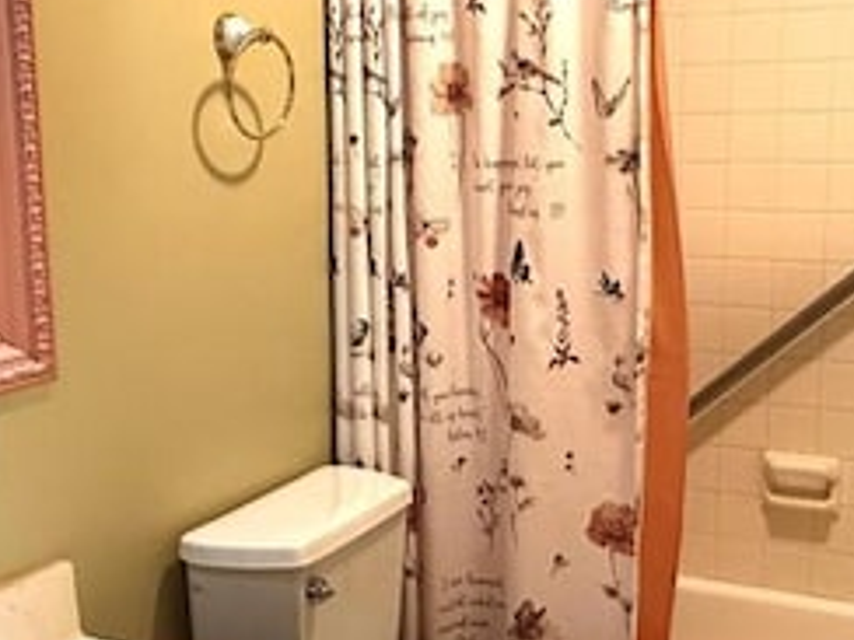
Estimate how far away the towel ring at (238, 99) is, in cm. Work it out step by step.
Endpoints: (237, 12), (263, 145)
Real size ≈ 20.3 cm
Size in the image = √((263 − 237)² + (145 − 12)²) = 136 px
Focal length ≈ 1170 px
Distance = focal length × real size / size in the image = 1170 × 20.3 / 136 = 174.6 cm
